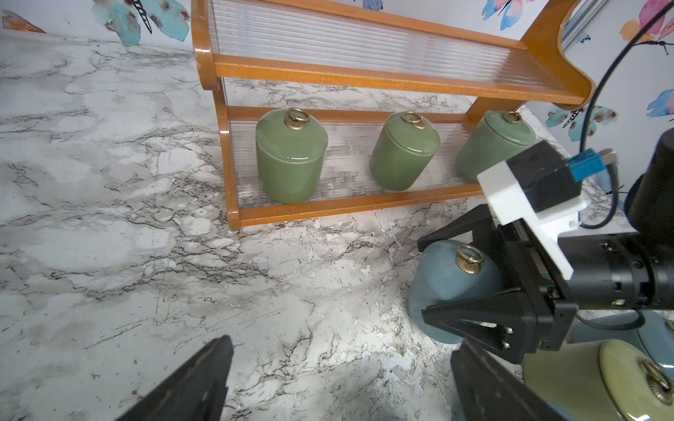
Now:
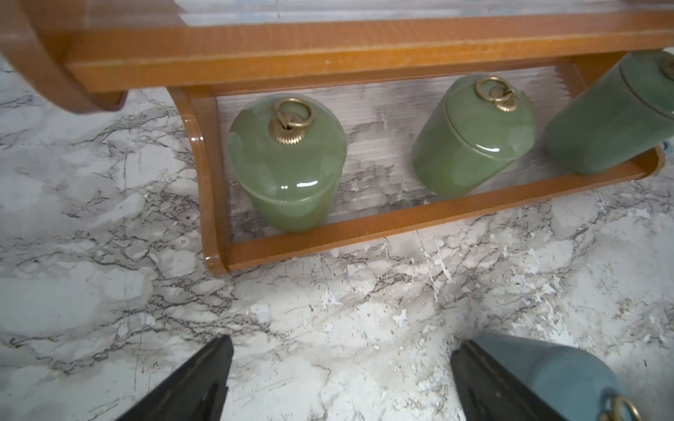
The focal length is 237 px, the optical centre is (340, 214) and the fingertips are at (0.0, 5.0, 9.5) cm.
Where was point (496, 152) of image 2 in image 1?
[420, 152]
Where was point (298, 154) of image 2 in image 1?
[297, 139]
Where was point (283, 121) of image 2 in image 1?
[292, 116]
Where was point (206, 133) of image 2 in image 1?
[229, 132]
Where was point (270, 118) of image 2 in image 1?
[283, 117]
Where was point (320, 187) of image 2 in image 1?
[310, 159]
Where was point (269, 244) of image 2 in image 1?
[271, 209]
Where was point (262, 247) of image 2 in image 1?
[266, 210]
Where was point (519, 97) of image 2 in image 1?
[425, 122]
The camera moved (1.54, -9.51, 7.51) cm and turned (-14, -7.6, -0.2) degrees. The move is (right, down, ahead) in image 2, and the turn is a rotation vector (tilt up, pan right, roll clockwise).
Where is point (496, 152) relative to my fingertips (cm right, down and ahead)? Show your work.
Same point in image 1: (420, 152)
Lens distortion: small
Without the rotation = (420, 152) rotated by (14, 7.6, 0.2) degrees = (468, 79)
Disparity in y = 79 − 152 = -73 px
Pixels from centre = 79 − 214 = -135 px
Depth = (focal length × move down − pixels from centre × move ahead) / disparity = (237 × (-9.51) − (-135) × 7.51) / (-73) = (-2253.87 − (-1013.85)) / (-73) = -1240.02 / (-73) = 17.0 cm
Right of the camera ≈ 11.2 cm
Down from the camera ≈ -4.1 cm
From the fingertips = (right, down, depth) − fingertips = (11.2, -4.1, 17.0) − (0.0, 5.0, 9.5) = (11.2, -9.1, 7.5) cm
Would closing now pinch that exact spot? no
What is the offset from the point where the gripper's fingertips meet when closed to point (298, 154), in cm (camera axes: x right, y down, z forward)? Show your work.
Same point in image 1: (297, 139)
Lens distortion: small, but non-square pixels can throw off triangulation
Depth by eye ≈ 13.8 cm
Right of the camera ≈ -2.4 cm
Down from the camera ≈ -3.3 cm
From the fingertips = (right, down, depth) − fingertips = (-2.4, -3.3, 13.8) − (0.0, 5.0, 9.5) = (-2.4, -8.3, 4.3) cm
Would closing now pinch that exact spot? no
